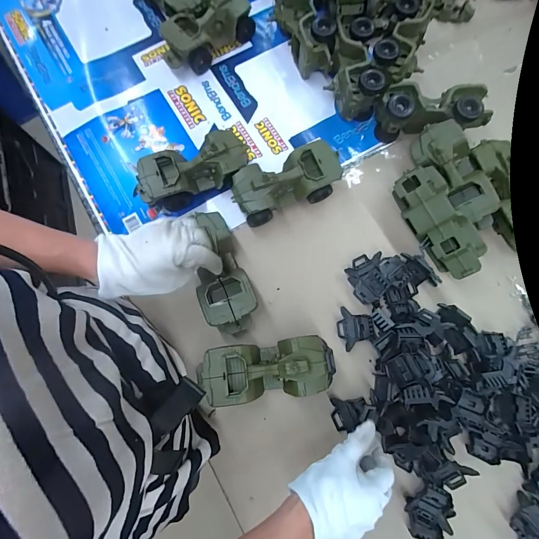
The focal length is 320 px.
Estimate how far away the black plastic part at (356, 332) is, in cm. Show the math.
Endpoints: (346, 308), (346, 351)
Real size ≈ 6.9 cm
Size in the image = 351 - 308 = 43 px
Distance = focal length · real size / size in the image = 320 · 6.9 / 43 = 51.3 cm
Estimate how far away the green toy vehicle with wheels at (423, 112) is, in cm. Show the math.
Endpoints: (374, 115), (487, 93)
Real size ≈ 20.5 cm
Size in the image = √((487 - 374)² + (115 - 93)²) = 115 px
Distance = focal length · real size / size in the image = 320 · 20.5 / 115 = 57.0 cm
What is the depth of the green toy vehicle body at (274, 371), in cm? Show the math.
Endpoints: (197, 383), (334, 357)
Real size ≈ 20.3 cm
Size in the image = √((334 - 197)² + (383 - 357)²) = 139 px
Distance = focal length · real size / size in the image = 320 · 20.3 / 139 = 46.7 cm
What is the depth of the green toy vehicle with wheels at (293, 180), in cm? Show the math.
Endpoints: (235, 202), (339, 160)
Real size ≈ 18.8 cm
Size in the image = √((339 - 235)² + (202 - 160)²) = 112 px
Distance = focal length · real size / size in the image = 320 · 18.8 / 112 = 53.7 cm
